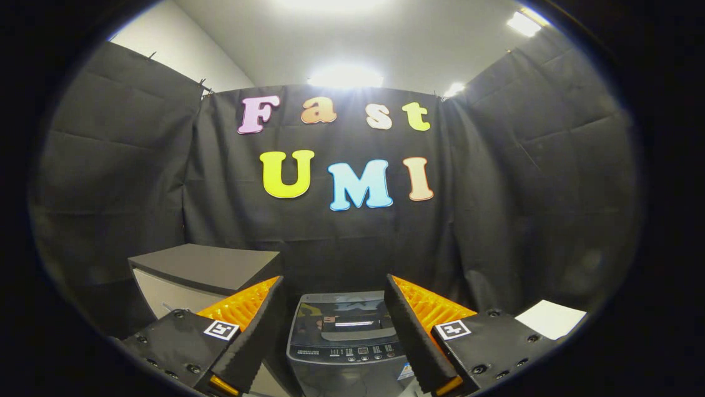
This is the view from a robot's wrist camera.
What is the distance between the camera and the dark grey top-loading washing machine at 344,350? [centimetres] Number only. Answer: 37.8
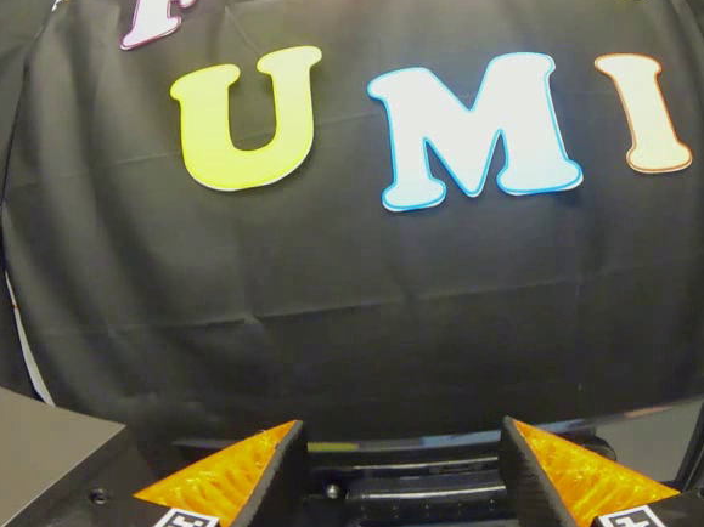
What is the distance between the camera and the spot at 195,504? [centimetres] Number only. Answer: 8.3
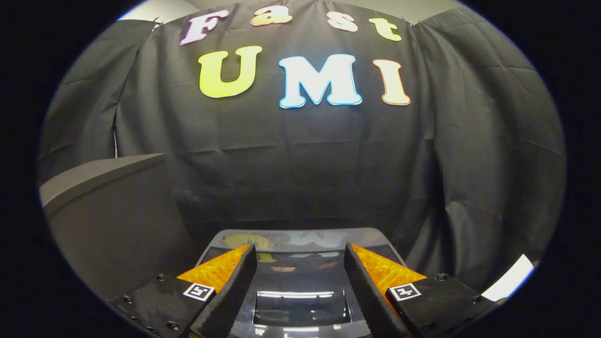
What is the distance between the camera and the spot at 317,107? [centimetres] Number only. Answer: 73.1
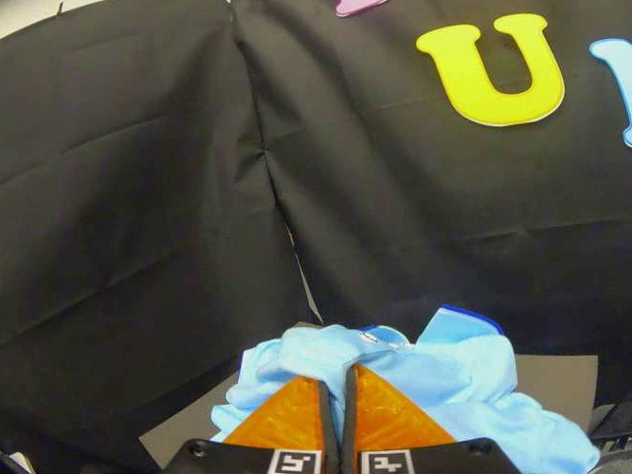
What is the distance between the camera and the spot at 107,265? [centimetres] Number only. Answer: 56.7
